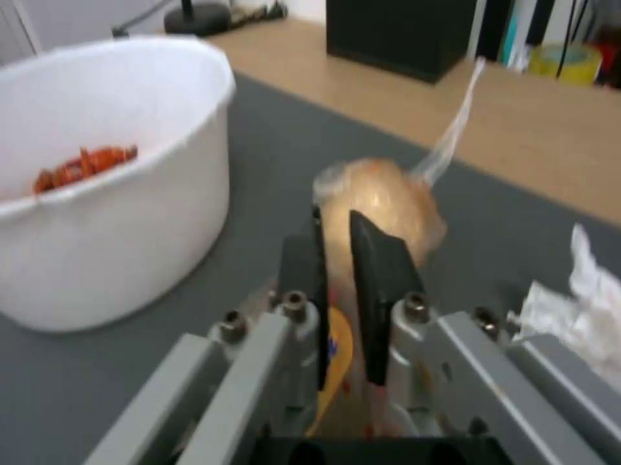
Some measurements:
Input: Please compare the spot at (150, 346) and the spot at (251, 176) and say which is nearer to the camera.
A) the spot at (251, 176)
B) the spot at (150, 346)
Output: B) the spot at (150, 346)
Input: Compare the depth of the spot at (19, 219) and the spot at (526, 104). Which is farther?
A) the spot at (526, 104)
B) the spot at (19, 219)
Output: A) the spot at (526, 104)
Input: The spot at (198, 155): more than 330 millimetres from the lens or not?
A) Yes
B) No
Output: B) No
Input: Is the spot at (105, 136) nearer than 160 millimetres to the camera or not?
A) Yes
B) No
Output: B) No
Input: Kindly provide the distance between the spot at (150, 346) and the spot at (19, 219).
A) 92 millimetres
B) 44 millimetres
C) 193 millimetres
D) 403 millimetres
Output: A) 92 millimetres
Input: How far from the camera would you say the spot at (277, 159) is?
A) 352 millimetres
B) 164 millimetres
Output: A) 352 millimetres
